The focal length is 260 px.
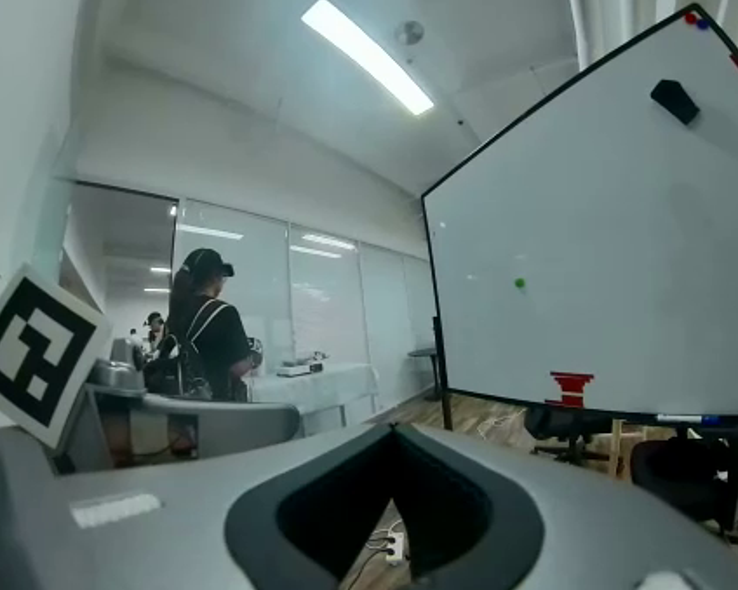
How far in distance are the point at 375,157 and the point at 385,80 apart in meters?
1.694

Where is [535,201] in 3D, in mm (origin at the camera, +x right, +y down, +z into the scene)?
(480, -278, 657)

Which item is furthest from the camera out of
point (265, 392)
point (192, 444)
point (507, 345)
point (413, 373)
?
point (413, 373)

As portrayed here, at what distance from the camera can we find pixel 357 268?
10.845 ft

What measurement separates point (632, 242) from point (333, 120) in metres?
2.836

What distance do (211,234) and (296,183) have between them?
3.530 ft

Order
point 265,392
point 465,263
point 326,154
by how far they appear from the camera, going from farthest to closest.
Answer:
point 326,154 > point 265,392 > point 465,263

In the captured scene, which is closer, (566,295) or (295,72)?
(566,295)

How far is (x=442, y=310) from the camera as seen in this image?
107.2 centimetres

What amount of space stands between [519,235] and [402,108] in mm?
2297

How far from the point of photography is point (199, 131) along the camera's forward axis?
78.26 inches

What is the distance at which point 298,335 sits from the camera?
8.544 feet

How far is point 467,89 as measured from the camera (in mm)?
1933

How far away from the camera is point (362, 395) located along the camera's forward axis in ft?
7.665

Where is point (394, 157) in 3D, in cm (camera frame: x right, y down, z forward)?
(30.0, -175.1, 311.3)

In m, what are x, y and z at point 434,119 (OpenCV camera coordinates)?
(0.653, -1.845, 2.400)

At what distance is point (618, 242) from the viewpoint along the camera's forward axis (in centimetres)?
45.7

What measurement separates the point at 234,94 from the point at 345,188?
164.1 cm

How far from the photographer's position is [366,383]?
239.0 cm

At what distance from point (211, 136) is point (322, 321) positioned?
7.029 feet

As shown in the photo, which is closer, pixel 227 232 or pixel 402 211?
pixel 227 232

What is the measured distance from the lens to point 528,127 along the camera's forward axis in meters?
0.640
